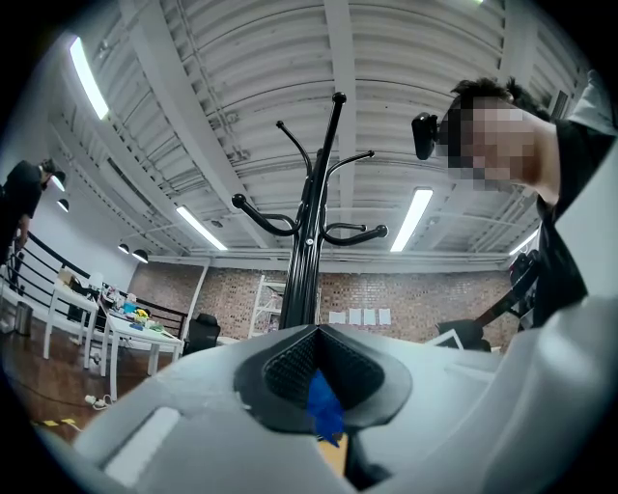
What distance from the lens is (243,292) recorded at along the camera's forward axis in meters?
2.987

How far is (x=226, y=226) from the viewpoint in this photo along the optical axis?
2848mm

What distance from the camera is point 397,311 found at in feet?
8.024

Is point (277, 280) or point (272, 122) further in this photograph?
point (277, 280)

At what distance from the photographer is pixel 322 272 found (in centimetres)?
303.1

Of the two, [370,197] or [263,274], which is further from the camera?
[263,274]

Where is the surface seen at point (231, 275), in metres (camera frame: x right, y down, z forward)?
(-1.996, 0.571, 3.250)

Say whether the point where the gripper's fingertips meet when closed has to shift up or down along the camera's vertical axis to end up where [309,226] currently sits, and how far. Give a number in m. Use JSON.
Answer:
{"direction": "up", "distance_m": 0.097}

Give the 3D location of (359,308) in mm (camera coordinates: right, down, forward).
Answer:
(856, 1053, 2567)

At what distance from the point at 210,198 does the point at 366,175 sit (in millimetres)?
2569

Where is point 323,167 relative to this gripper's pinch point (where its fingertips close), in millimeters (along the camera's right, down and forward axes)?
(7, -191, 108)

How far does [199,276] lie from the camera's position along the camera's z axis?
3.278 m

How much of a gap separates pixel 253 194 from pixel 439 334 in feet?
8.675

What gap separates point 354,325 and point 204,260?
403.0 cm

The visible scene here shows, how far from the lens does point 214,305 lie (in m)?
2.897

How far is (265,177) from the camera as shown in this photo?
1.848 meters

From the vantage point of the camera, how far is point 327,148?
20.0 centimetres

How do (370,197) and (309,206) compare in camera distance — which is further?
(370,197)

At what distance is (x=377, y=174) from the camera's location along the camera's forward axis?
5.366 feet

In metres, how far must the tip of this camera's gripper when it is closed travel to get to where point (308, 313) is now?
0.102

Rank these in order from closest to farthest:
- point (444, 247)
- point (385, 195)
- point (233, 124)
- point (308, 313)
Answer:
1. point (308, 313)
2. point (233, 124)
3. point (385, 195)
4. point (444, 247)

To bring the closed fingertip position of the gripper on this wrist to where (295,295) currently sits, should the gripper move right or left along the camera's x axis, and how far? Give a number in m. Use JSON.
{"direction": "left", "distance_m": 0.034}

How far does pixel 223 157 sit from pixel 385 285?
3427mm

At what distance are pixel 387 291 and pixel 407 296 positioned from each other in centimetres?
41.4

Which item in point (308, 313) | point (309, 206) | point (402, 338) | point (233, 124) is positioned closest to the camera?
point (308, 313)

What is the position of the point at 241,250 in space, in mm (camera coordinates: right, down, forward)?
(-1575, -35, 3021)

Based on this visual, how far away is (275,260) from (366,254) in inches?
77.94
